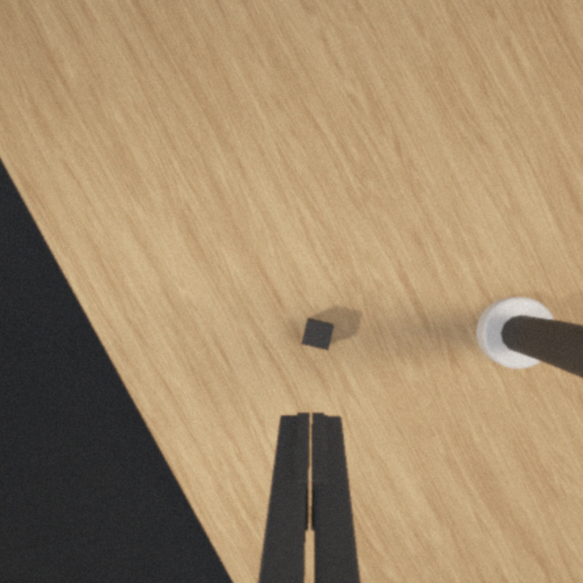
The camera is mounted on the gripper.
Of the surface at (409,409) and the surface at (142,422), the one sitting further away is the surface at (142,422).
Taking depth into account, the surface at (193,372) and the block seen at (318,334) are 18.7 centimeters apart.
From where the picture was taken, the surface at (349,160) is about 45.2 centimeters away.
The depth of the block seen at (318,334) is 42.0 centimeters.
The surface at (524,475) appears at a camera distance of 43.4 centimeters.
The photo places the surface at (139,277) at a depth of 48.1 centimeters.
Looking through the camera, the surface at (264,301) is about 46.5 centimeters away.
